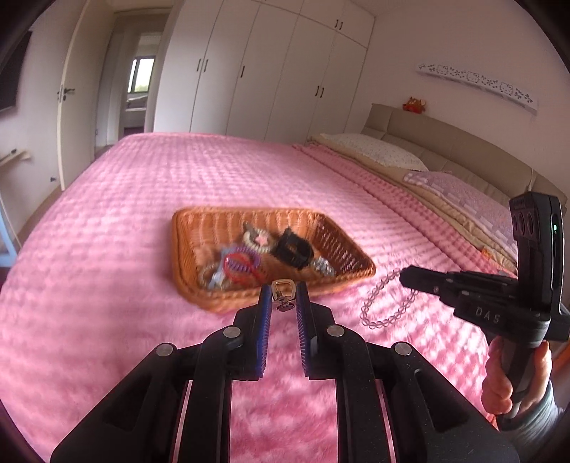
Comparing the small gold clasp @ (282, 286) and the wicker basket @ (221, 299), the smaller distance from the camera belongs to the small gold clasp.
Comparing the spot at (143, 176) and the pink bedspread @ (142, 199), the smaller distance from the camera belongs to the pink bedspread @ (142, 199).
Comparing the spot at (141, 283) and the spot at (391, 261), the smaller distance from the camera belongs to the spot at (141, 283).
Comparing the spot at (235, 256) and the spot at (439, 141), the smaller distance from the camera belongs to the spot at (235, 256).
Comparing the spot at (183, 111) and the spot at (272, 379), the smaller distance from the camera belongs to the spot at (272, 379).
